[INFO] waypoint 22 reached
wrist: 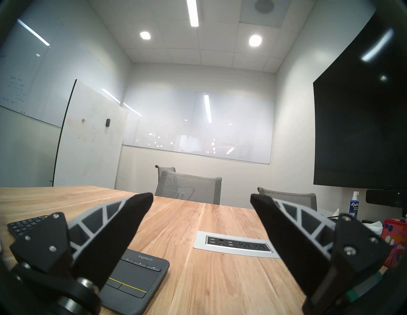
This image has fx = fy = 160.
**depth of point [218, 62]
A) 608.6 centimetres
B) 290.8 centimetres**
B

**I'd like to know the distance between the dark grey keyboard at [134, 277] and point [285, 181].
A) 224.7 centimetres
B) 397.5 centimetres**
A

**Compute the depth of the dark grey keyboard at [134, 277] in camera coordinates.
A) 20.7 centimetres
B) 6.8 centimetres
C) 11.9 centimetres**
A

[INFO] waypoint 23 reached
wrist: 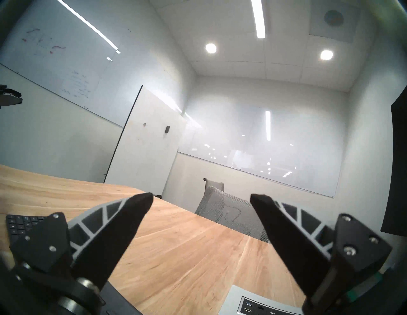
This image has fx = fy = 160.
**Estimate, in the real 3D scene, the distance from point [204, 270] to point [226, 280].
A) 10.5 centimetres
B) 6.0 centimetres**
B

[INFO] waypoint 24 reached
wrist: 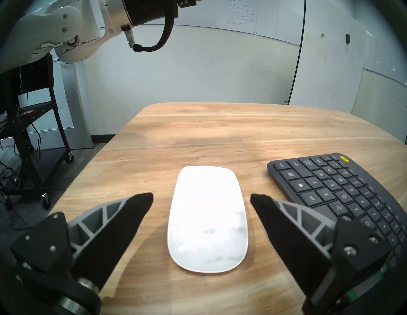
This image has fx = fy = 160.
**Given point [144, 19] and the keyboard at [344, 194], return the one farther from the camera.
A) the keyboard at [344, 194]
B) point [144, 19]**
B

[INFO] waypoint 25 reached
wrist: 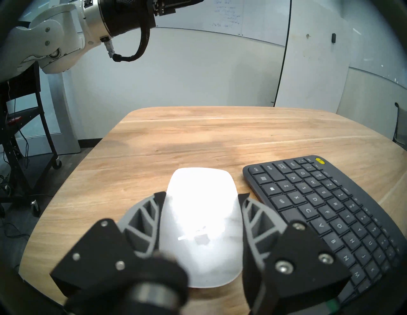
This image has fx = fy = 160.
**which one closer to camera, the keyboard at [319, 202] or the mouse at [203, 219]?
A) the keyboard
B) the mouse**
B

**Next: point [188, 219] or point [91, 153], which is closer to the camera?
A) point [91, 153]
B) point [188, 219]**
B

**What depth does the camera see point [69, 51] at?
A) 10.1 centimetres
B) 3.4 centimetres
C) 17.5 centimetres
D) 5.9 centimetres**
C

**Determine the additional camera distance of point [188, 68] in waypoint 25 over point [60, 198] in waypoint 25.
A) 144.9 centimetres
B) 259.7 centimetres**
A

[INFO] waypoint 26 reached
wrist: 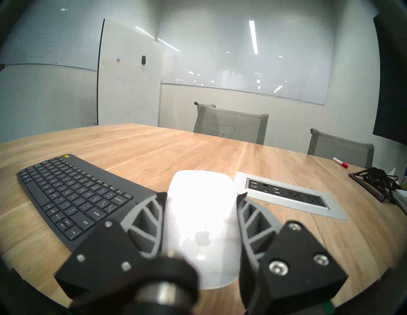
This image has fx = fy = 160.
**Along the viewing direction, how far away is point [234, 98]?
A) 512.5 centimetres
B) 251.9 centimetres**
B

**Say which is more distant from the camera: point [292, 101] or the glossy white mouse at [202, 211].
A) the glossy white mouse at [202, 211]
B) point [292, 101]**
B

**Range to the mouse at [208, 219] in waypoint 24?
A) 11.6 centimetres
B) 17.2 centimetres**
A

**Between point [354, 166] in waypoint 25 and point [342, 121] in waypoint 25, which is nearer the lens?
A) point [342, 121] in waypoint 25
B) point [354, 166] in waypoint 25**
B

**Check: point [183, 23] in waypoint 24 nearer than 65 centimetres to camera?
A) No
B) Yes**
A

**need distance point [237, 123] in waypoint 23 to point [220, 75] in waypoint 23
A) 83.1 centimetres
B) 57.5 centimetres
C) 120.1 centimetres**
C

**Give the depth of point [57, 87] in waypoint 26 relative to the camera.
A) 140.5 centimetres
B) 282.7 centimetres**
A

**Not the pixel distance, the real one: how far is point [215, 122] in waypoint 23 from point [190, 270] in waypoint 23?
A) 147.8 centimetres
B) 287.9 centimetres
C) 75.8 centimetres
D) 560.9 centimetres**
B

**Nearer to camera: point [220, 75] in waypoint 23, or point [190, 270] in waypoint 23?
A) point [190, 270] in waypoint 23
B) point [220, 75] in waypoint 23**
A

